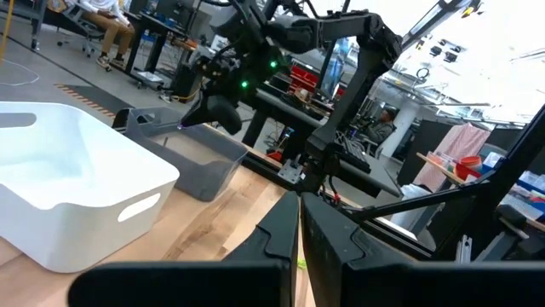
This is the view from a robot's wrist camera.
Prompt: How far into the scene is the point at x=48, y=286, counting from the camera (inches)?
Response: 8.9 inches or so.

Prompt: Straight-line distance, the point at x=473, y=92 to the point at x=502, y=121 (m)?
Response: Estimated: 0.565 meters.

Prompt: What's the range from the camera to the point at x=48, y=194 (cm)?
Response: It's 31.3 centimeters away.

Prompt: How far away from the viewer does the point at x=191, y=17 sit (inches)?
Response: Close to 157.4 inches.

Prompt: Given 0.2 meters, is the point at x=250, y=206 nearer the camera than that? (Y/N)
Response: N

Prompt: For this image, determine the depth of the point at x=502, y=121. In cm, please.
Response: 389.1 centimeters.

